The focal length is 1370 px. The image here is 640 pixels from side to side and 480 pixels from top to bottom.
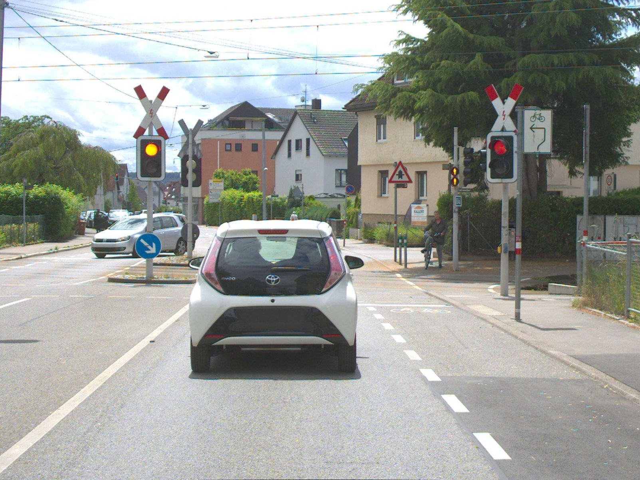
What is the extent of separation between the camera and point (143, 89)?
3039 centimetres

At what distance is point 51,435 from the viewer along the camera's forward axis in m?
9.39

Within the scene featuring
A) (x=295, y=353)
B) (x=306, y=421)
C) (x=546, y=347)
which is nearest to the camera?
(x=306, y=421)

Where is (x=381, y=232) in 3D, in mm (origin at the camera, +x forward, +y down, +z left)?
(67749, -388, -3044)

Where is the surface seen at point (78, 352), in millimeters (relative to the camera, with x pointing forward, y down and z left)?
(15074, 1227, 2656)

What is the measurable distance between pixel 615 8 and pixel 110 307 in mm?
20682

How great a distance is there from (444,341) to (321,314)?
444 cm

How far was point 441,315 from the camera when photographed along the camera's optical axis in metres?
21.7

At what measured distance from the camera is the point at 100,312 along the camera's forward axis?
21.4 metres

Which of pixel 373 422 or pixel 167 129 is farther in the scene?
pixel 167 129

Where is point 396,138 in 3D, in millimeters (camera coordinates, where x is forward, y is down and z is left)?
(69724, -5122, -3892)

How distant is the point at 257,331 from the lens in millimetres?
12602

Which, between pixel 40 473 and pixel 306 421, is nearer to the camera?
pixel 40 473

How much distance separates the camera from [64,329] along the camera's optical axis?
18165 mm

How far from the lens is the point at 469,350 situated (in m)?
15.8

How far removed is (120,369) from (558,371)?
172 inches

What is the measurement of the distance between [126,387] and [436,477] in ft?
15.3

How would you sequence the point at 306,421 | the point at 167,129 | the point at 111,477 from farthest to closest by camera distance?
the point at 167,129 > the point at 306,421 > the point at 111,477

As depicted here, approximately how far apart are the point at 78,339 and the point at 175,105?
14.3 meters

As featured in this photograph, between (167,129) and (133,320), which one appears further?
(167,129)

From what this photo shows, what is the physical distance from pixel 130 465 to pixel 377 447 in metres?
1.68

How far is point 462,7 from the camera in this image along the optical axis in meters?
39.9

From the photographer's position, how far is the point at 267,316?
1267 centimetres
